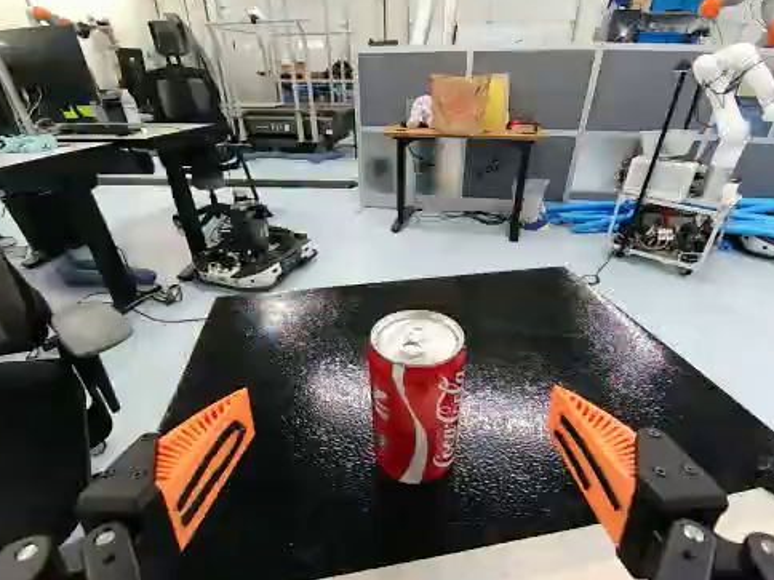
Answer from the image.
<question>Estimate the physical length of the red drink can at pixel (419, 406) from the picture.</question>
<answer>Around 111 mm.</answer>
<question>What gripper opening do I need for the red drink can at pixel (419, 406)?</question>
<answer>Around 50 mm.</answer>
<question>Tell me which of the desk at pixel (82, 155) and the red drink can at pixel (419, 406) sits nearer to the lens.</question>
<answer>The red drink can.</answer>
